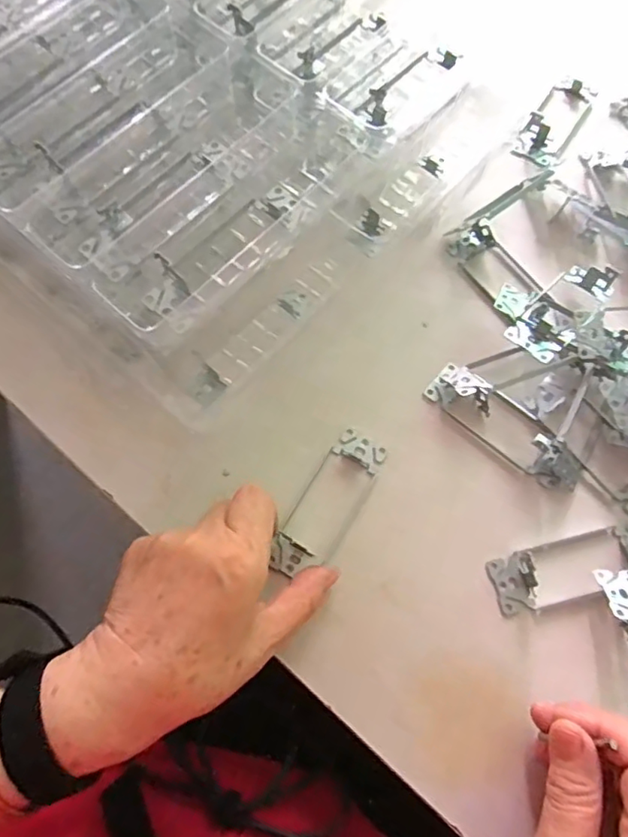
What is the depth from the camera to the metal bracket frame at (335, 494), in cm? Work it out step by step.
Edges: (368, 438), (286, 577)
True span across the line of sight: about 10.5 cm
Span in the image = sqrt((368 - 286)^2 + (577 - 438)^2) = 161 px
Focal length: about 560 px
Depth = focal length * true span / span in the image = 560 * 10.5 / 161 = 36.5 cm
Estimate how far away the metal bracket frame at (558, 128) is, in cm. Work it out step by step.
Edges: (580, 81), (530, 162)
True span across the line of sight: about 8.0 cm
Span in the image = sqrt((580 - 530)^2 + (162 - 81)^2) = 95 px
Depth = focal length * true span / span in the image = 560 * 8.0 / 95 = 47.2 cm
